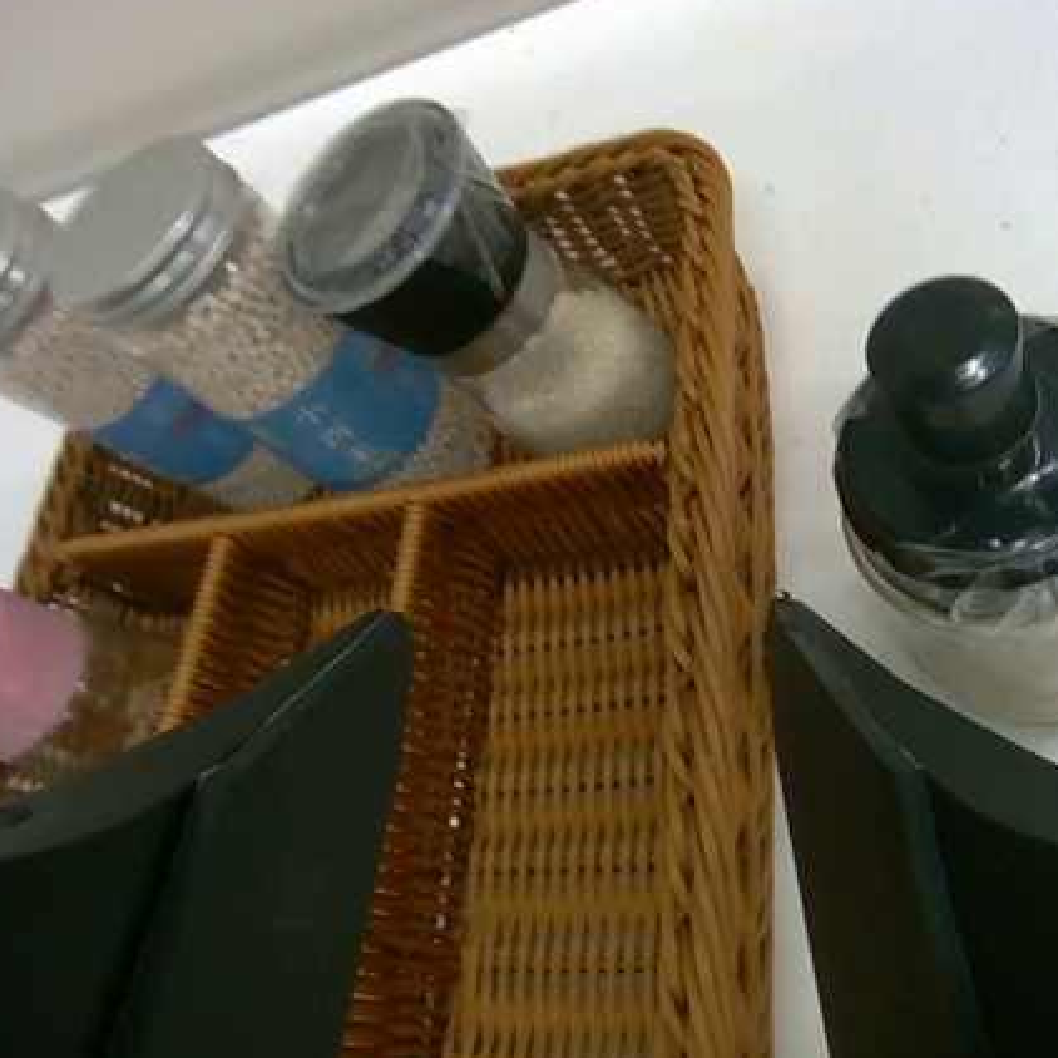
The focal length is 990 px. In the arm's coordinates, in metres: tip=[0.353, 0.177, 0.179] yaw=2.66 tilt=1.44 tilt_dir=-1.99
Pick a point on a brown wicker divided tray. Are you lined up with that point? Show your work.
Brown wicker divided tray: at (572, 918)
Spot straight below the gripper: (855, 840)
Error right in the picture ~ -0.082 m
Error up in the picture ~ -0.015 m
Picture right, in the arm's axes = (cos(yaw), sin(yaw)) = (cos(2.66), sin(2.66)) = (-0.886, 0.463)
Picture up, in the arm's axes = (-sin(yaw), cos(yaw)) = (-0.463, -0.886)
Move = error right * picture right + error up * picture up = -0.082 * (-0.886, 0.463) + (-0.015) * (-0.463, -0.886) = (0.080, -0.025) m
Target = tip + move = (0.353, 0.177) + (0.080, -0.025) = (0.433, 0.152) m
Length of the move = sqrt(0.080**2 + (-0.025)**2) = 0.084 m
Lined up (within 0.02 m)? 0.084 >= 0.02, so no
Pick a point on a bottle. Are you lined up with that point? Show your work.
Bottle: at (1001, 465)
Spot straight below the gripper: (855, 840)
Error right in the picture ~ 0.062 m
Error up in the picture ~ 0.034 m
Picture right, in the arm's axes = (cos(yaw), sin(yaw)) = (cos(2.66), sin(2.66)) = (-0.886, 0.463)
Picture up, in the arm's axes = (-sin(yaw), cos(yaw)) = (-0.463, -0.886)
Move = error right * picture right + error up * picture up = 0.062 * (-0.886, 0.463) + 0.034 * (-0.463, -0.886) = (-0.071, -0.001) m
Target = tip + move = (0.353, 0.177) + (-0.071, -0.001) = (0.282, 0.176) m
Length of the move = sqrt((-0.071)**2 + (-0.001)**2) = 0.071 m
Lined up (within 0.02 m)? 0.071 >= 0.02, so no
